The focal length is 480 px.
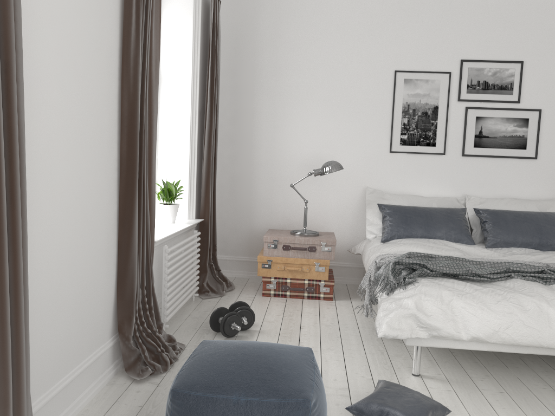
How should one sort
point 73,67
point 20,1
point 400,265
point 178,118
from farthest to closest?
point 178,118
point 400,265
point 73,67
point 20,1

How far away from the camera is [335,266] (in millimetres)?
4963

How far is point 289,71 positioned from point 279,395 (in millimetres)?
3757

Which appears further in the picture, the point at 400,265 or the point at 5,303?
the point at 400,265

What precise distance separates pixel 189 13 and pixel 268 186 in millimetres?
1800

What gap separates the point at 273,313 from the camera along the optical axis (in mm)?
3859

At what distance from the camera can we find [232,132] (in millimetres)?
4949

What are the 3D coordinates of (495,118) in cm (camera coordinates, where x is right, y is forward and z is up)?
(215, 473, 88)

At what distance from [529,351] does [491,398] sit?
345 mm

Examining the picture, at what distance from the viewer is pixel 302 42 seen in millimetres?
4821

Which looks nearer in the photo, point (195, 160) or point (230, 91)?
point (195, 160)

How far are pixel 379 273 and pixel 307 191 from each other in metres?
1.81

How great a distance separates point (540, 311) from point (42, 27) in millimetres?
2740

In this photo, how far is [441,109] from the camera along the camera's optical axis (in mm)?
4766

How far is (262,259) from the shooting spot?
4305 mm

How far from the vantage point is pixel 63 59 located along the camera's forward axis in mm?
1975

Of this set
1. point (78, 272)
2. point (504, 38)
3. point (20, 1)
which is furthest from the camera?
point (504, 38)

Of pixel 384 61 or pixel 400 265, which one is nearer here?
pixel 400 265

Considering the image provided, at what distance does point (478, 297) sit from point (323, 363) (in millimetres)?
979

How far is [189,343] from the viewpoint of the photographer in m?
3.14

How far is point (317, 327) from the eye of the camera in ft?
11.7

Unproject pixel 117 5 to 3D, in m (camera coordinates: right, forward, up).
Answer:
(-0.82, 2.47, 1.04)

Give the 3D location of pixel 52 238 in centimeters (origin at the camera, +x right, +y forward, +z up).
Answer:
(-92, 196, -12)
